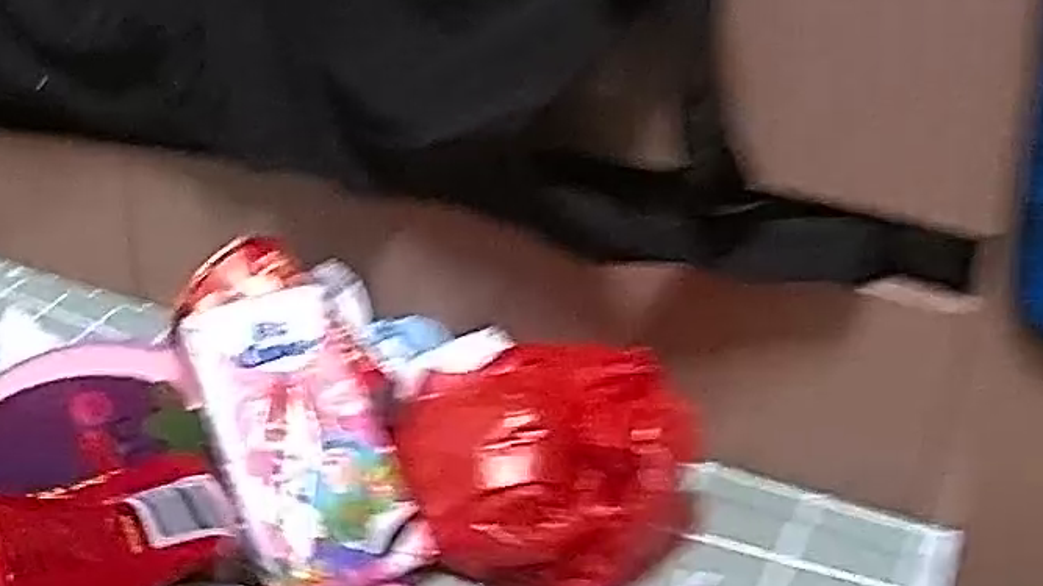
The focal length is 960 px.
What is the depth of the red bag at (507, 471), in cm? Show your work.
Actual size ≈ 9.5 cm
Edges: (404, 471), (679, 471)
Size in pixels = 679 − 404 = 275 px
Depth = focal length × actual size ÷ size in pixels = 960 × 9.5 ÷ 275 = 33.2 cm
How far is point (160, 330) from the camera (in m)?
0.500
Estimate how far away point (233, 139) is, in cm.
43.8
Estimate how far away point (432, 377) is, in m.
0.358
